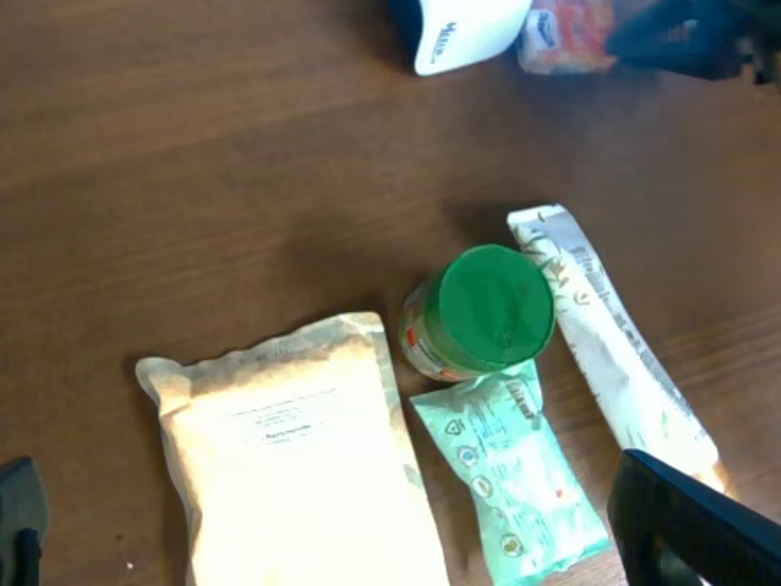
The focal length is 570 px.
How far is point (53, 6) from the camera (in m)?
0.401
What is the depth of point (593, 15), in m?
0.441
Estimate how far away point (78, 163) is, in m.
0.374
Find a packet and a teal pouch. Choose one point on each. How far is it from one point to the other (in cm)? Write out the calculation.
Packet: pixel (288, 443), depth: about 32.5 cm
Teal pouch: pixel (543, 532), depth: about 32.1 cm
Offset across the image: about 15.3 cm
Depth offset = 32.5 - 32.1 = 0.4 cm
Straight-line distance = sqrt(offset across the image^2 + depth offset^2) = sqrt(15.3^2 + 0.4^2) = 15.3 cm
